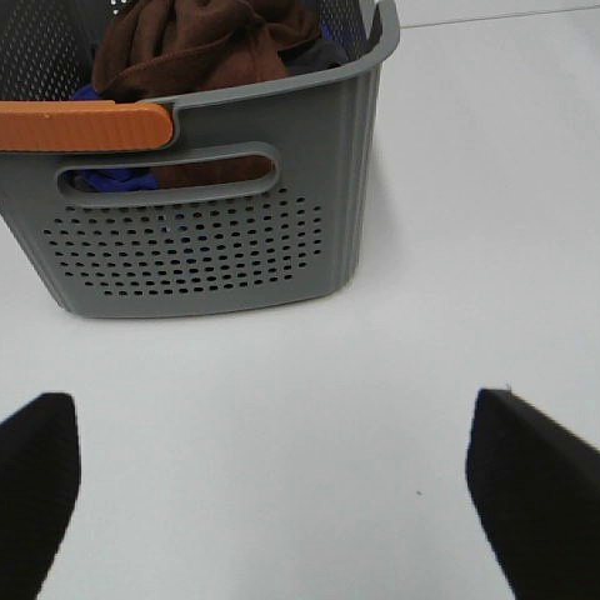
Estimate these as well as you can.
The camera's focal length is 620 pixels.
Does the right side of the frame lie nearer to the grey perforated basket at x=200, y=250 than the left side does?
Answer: No
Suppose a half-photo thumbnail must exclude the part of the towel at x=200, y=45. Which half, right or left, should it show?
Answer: Right
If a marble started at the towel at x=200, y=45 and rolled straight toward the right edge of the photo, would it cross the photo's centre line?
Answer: Yes
